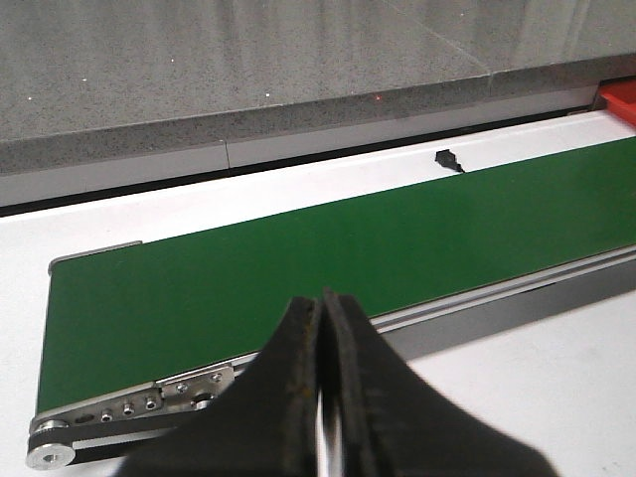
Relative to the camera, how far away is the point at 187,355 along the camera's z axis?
0.36 meters

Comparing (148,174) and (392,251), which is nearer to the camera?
(392,251)

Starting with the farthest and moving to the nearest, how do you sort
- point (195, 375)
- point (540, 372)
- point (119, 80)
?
point (119, 80)
point (540, 372)
point (195, 375)

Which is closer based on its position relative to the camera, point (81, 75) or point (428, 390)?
point (428, 390)

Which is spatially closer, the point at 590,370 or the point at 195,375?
the point at 195,375

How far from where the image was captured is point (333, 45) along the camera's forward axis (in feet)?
2.53

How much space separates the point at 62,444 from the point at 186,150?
1.268ft

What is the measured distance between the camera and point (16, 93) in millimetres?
640

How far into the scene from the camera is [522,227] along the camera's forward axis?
0.46 m

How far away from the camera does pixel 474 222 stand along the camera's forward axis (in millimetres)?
468

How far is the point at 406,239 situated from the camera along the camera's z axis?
45.1cm

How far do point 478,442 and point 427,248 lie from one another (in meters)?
0.39

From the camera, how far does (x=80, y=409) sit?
0.33 m

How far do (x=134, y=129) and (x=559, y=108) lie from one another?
2.082 ft

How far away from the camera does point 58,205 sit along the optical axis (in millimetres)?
615

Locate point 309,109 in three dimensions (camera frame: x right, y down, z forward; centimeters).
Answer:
(-1.2, -13.7, 62.5)

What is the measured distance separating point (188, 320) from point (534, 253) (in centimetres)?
30.1

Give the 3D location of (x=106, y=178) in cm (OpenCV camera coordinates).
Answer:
(-26.5, -4.8, 61.4)

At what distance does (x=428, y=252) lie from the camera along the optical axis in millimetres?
436

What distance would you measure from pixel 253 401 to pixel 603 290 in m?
0.49

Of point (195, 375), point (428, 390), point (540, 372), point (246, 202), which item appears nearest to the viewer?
point (428, 390)

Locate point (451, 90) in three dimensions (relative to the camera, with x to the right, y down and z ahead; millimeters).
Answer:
(182, -172, 669)

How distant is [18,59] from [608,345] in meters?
0.84
